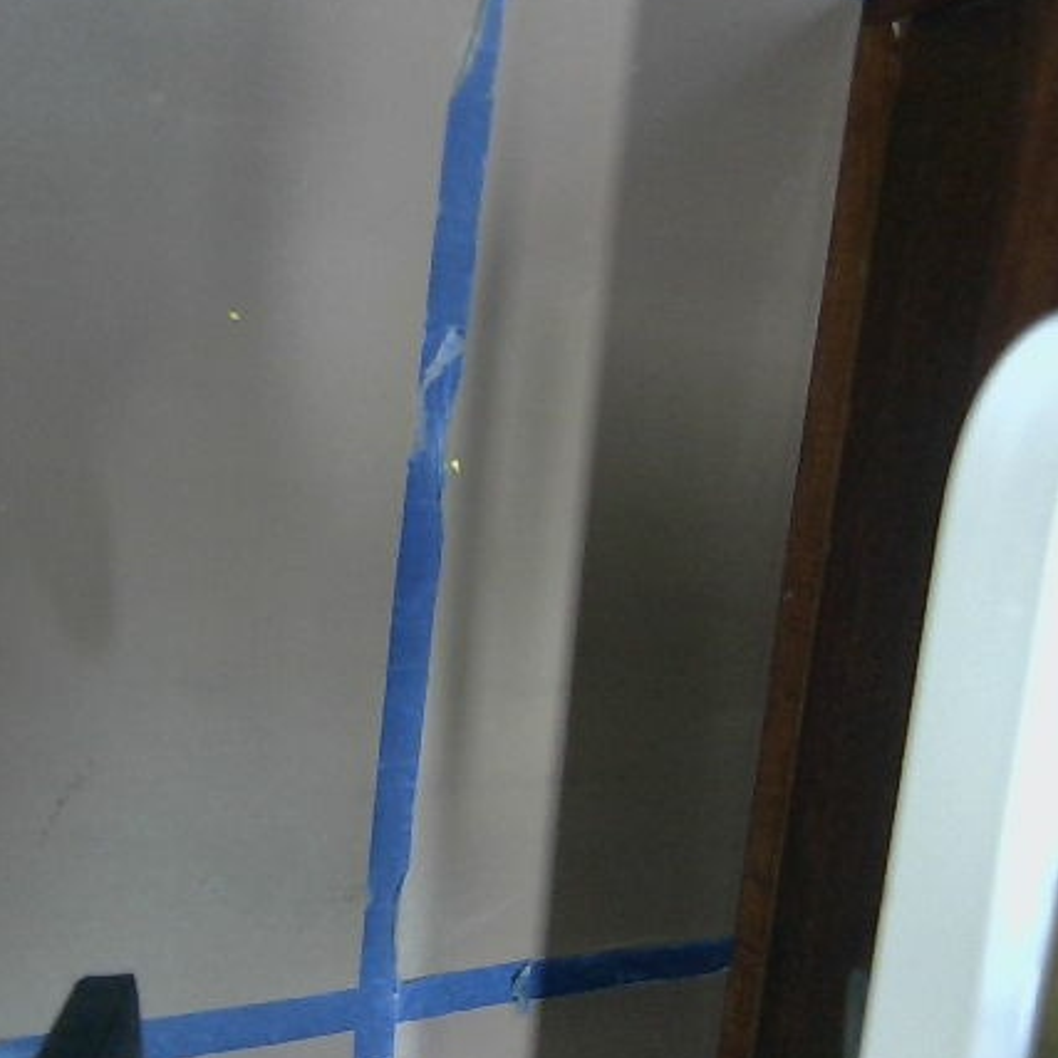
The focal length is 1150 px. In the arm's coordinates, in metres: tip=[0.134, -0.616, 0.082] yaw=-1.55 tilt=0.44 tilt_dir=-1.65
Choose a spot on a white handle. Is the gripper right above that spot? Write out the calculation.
White handle: pixel (1031, 729)
Spot straight below the gripper: (273, 798)
Gap right in the image ~ 0.037 m
Gap up in the image ~ 0.046 m
Image right, in the arm's axes = (cos(yaw), sin(yaw)) = (cos(-1.55), sin(-1.55)) = (0.021, -1.000)
Image up, in the arm's axes = (-sin(yaw), cos(yaw)) = (1.000, 0.021)
Move = gap right * image right + gap up * image up = 0.037 * (0.021, -1.000) + 0.046 * (1.000, 0.021) = (0.047, -0.036) m
Goal = tip + move = (0.134, -0.616) + (0.047, -0.036) = (0.181, -0.652) m
Length of the move = sqrt(0.047**2 + (-0.036)**2) = 0.059 m
Lined up (within 0.02 m)? 0.059 >= 0.02, so no
